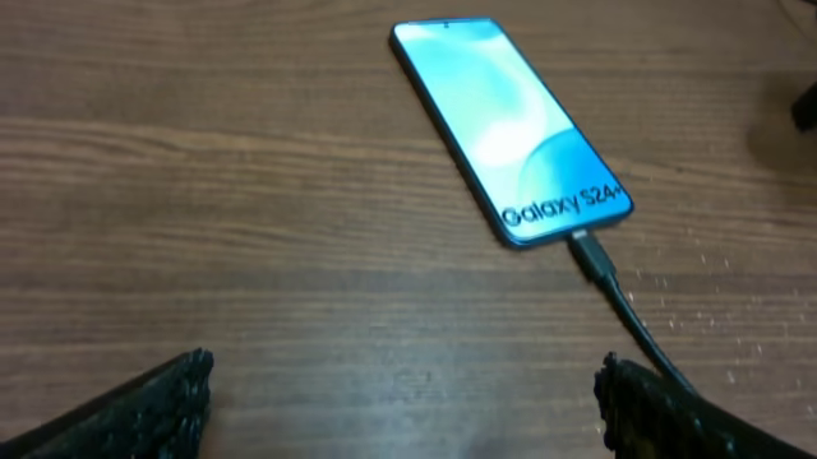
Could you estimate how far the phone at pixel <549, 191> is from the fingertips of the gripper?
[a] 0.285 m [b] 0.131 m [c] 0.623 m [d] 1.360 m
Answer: b
